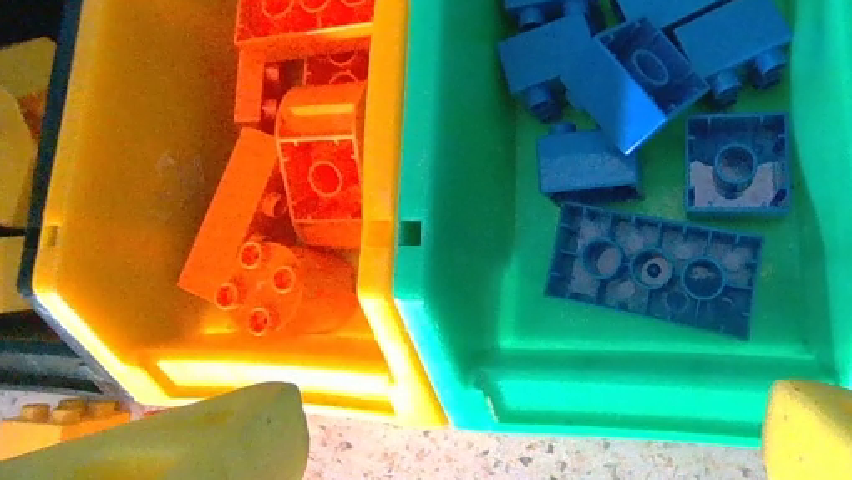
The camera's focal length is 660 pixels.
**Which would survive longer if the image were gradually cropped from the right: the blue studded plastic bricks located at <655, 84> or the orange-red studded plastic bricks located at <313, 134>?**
The orange-red studded plastic bricks.

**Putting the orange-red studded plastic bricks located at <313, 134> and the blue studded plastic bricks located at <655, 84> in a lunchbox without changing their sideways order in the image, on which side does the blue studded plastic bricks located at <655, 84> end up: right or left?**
Right.

